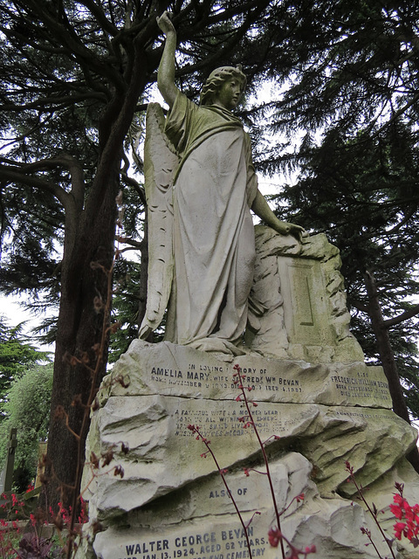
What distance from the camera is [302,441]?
3301mm

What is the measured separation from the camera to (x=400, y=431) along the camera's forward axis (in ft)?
11.8

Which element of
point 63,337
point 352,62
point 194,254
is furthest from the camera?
point 352,62

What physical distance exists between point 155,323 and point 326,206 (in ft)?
22.8

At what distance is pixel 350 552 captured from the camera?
280 centimetres

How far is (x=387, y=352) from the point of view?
1026 centimetres

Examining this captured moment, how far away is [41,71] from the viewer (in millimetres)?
8047

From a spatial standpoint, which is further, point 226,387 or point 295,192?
point 295,192

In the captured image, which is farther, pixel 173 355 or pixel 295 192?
pixel 295 192

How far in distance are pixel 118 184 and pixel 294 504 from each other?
20.5 feet

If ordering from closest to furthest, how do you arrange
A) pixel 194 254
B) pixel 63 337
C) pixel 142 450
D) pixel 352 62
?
pixel 142 450 < pixel 194 254 < pixel 63 337 < pixel 352 62

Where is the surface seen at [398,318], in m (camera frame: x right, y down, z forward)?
(3.45, 0.71, 8.75)

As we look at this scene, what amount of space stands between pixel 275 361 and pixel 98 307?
7.81 ft

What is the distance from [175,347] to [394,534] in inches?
70.9

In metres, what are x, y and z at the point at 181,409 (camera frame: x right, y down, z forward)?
(-0.17, 0.77, 2.86)

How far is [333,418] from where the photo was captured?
10.8 feet

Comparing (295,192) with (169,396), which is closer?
(169,396)

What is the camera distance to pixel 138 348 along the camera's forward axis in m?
2.94

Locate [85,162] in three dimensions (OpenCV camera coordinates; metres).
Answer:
(-2.57, -2.42, 9.97)

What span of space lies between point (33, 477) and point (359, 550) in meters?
16.2

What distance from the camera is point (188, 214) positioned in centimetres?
380

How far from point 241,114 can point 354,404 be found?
7.21m

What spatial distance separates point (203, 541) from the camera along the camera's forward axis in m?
2.57
